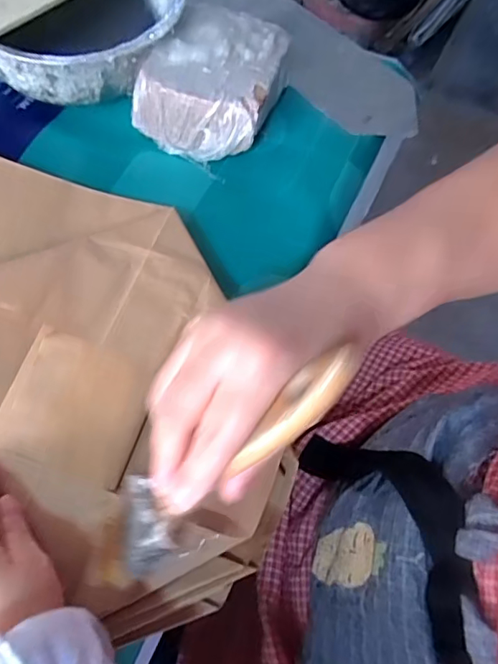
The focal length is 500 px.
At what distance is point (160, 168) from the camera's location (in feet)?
1.59

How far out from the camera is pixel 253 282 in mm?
440

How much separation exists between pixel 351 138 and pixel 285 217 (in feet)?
0.40

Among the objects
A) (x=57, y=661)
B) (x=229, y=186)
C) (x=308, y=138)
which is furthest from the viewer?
(x=308, y=138)

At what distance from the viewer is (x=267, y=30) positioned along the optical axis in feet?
1.70

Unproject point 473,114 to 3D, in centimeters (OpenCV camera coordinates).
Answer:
(58.7, -57.8, 154.0)

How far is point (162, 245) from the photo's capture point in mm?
387

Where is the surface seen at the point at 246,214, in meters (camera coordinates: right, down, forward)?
(-0.010, -0.106, 0.486)

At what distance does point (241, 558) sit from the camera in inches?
11.25

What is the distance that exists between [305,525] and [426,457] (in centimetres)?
12.7

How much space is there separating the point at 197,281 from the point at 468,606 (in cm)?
25.5

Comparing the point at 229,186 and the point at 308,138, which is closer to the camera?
the point at 229,186

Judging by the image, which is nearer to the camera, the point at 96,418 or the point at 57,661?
the point at 57,661

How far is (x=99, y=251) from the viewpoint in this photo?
37.8 centimetres

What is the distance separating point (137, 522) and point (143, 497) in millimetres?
13

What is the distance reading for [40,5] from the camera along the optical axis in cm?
45.3

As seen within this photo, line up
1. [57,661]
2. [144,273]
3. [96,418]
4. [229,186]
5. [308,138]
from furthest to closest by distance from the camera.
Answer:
[308,138] → [229,186] → [144,273] → [96,418] → [57,661]

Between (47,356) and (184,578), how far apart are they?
0.17m

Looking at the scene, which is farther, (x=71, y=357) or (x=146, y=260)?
(x=146, y=260)

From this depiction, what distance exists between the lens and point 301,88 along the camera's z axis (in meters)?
0.56

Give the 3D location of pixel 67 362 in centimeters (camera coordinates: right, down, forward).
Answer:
(-12.7, 2.2, 32.9)

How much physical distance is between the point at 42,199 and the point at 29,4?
0.609 ft

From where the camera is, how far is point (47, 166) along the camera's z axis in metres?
0.47
